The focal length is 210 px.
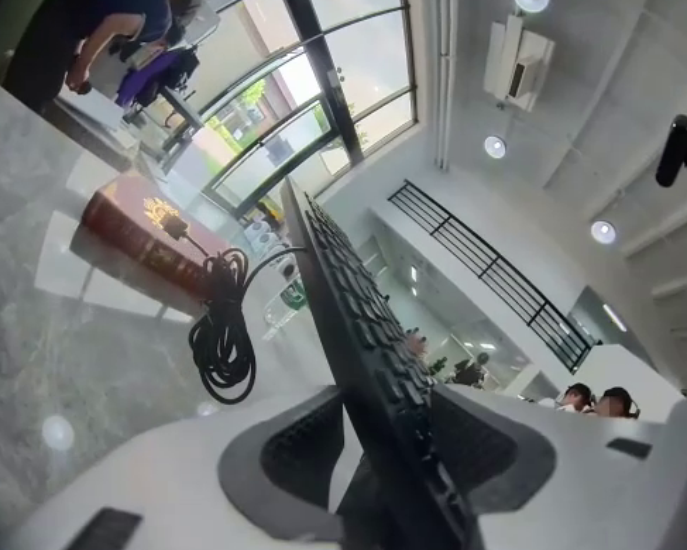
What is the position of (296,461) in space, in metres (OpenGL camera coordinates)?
(-0.020, -0.068, -0.064)

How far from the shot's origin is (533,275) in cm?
235.4

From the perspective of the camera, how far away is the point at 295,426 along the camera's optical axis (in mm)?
66

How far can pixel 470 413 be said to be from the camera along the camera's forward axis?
5.8 cm

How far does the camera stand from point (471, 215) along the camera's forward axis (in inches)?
113.94

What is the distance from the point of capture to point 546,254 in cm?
226.8

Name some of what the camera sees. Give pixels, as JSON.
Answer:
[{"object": "keyboard", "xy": [368, 370]}]

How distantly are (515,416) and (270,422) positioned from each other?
8.2 centimetres

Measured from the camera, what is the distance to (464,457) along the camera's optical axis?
56mm

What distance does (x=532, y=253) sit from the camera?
2.383 meters

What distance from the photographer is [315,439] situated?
7.2 centimetres

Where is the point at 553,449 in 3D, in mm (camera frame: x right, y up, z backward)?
(56, -50, -31)
